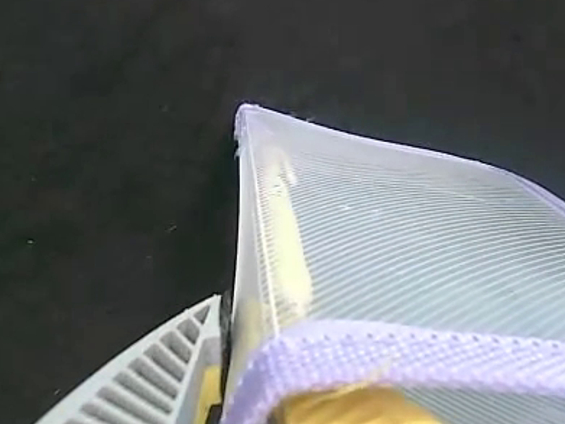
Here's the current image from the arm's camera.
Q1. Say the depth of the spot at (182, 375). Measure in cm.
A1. 11.0 centimeters

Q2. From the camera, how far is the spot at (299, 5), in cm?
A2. 32.3 centimeters

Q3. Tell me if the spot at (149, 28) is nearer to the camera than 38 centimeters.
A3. yes

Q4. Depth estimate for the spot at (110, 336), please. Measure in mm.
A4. 260 millimeters

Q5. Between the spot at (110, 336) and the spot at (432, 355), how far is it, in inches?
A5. 7.2 inches

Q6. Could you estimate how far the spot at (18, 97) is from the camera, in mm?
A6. 264 millimeters

